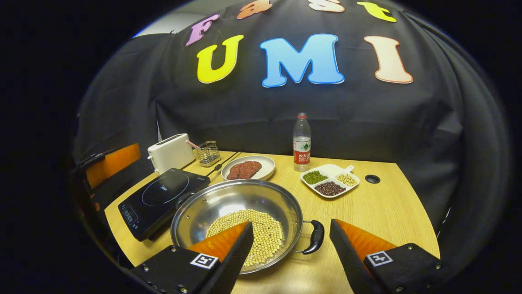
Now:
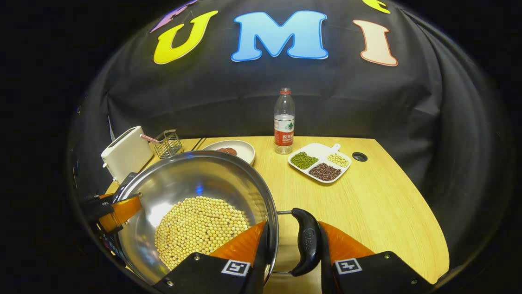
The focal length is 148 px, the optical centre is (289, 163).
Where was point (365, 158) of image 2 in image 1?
[378, 181]
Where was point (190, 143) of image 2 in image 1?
[227, 154]
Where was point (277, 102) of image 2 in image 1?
[295, 125]
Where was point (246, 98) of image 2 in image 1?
[275, 120]
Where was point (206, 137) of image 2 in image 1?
[241, 151]
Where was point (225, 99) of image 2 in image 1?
[258, 120]
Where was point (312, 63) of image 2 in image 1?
[330, 87]
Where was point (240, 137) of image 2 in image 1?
[268, 154]
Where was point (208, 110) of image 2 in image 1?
[243, 128]
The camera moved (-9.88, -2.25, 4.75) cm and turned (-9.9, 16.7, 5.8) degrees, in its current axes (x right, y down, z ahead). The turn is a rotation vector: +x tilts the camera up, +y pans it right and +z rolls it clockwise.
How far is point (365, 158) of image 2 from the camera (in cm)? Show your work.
In image 1: (378, 181)
Lens distortion: too large to triangulate
Estimated depth ≈ 45.6 cm
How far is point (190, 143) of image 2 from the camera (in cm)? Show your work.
In image 1: (227, 154)
Lens distortion: too large to triangulate
Estimated depth ≈ 53.7 cm
